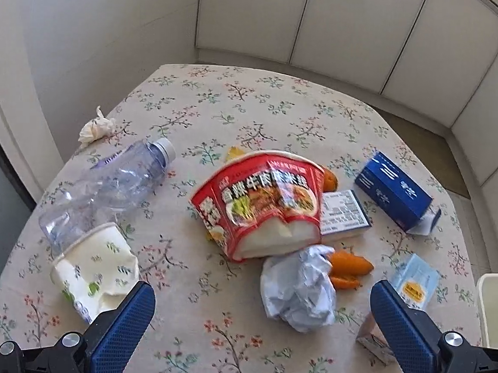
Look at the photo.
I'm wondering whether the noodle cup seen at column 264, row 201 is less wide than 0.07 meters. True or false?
false
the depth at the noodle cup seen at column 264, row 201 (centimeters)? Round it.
The camera is 23 centimeters from the noodle cup seen at column 264, row 201.
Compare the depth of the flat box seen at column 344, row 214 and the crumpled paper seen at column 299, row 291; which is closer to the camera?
The crumpled paper is the nearer one.
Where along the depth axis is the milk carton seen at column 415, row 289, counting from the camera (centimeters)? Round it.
Around 24 centimeters.
